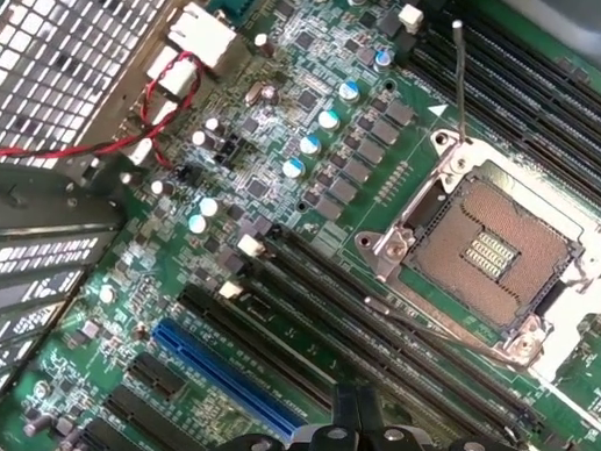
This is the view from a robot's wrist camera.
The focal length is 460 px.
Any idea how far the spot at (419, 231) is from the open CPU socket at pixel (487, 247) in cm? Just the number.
3.2
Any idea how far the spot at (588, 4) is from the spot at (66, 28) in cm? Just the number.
18.5
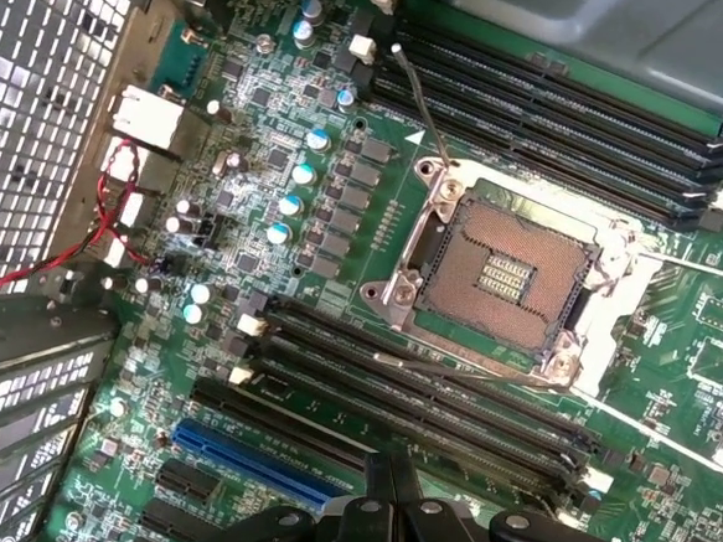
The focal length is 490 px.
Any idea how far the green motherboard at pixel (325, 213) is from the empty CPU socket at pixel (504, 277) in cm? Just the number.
7.9
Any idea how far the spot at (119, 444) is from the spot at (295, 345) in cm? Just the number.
9.4
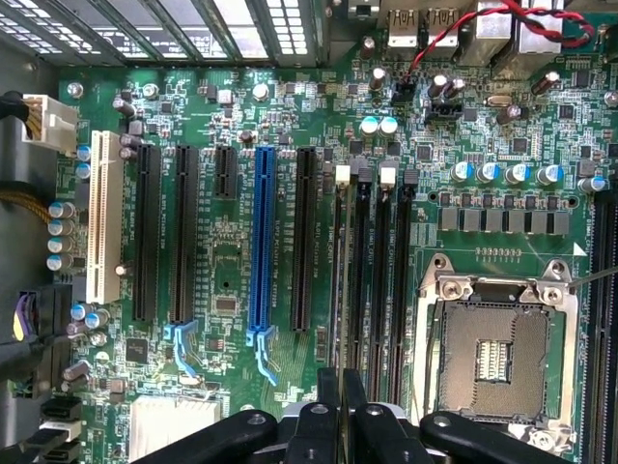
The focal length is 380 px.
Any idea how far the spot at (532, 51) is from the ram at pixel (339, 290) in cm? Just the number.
13.4
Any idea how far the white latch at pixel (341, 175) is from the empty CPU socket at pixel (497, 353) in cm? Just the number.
11.7
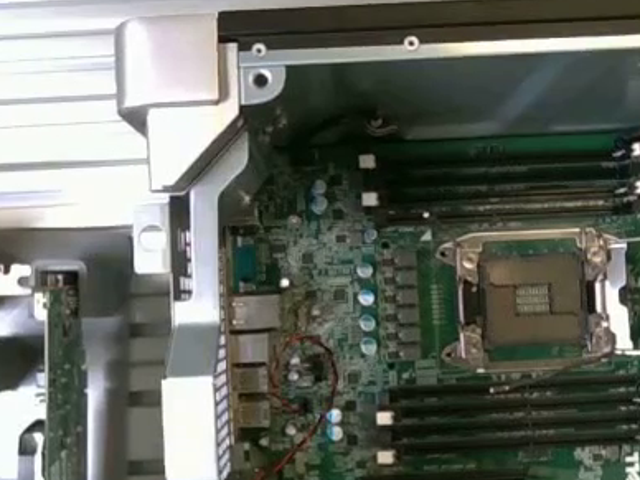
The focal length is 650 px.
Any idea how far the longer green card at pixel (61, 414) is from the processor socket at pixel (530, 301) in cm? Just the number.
25.0
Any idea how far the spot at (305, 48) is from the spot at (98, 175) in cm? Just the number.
21.6
